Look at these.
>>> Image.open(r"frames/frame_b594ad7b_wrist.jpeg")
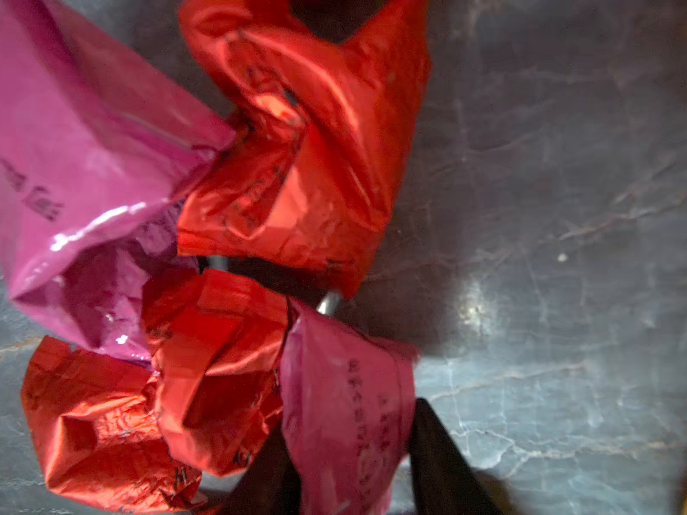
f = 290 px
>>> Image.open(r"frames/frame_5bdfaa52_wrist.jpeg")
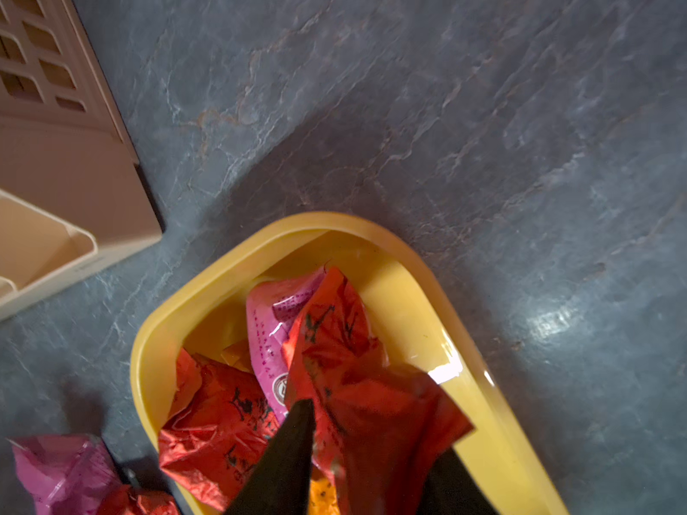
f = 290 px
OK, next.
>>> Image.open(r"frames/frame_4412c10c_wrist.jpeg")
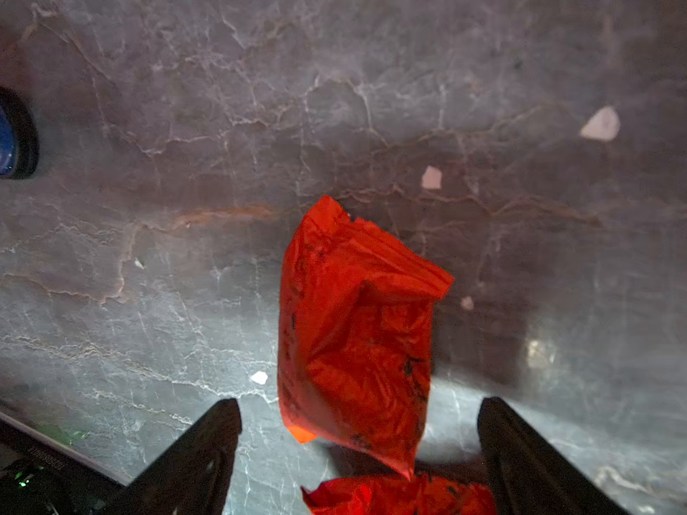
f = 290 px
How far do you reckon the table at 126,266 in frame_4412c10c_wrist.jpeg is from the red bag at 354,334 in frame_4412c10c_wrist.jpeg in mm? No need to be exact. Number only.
127
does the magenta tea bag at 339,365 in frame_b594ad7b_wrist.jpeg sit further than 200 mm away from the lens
No
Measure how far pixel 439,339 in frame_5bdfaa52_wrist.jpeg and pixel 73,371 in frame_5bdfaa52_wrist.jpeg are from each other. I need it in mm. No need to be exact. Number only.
333
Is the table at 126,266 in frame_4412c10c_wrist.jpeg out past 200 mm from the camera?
No
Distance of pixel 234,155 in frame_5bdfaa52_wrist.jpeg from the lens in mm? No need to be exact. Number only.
187
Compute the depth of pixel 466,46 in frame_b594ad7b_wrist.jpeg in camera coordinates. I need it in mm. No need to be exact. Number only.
83
